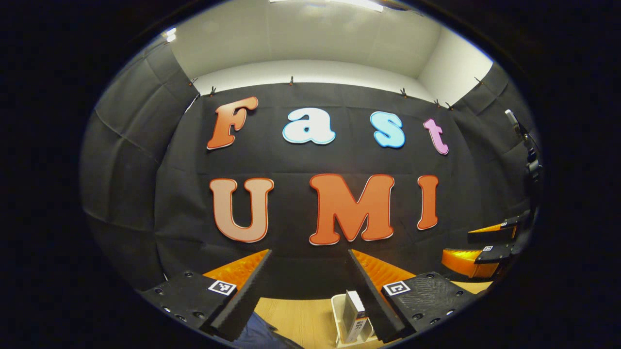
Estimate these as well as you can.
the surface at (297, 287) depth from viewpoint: 56.7 cm
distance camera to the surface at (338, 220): 61.6 cm
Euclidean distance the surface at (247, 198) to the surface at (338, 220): 40.1 cm
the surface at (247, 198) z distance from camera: 63.0 cm
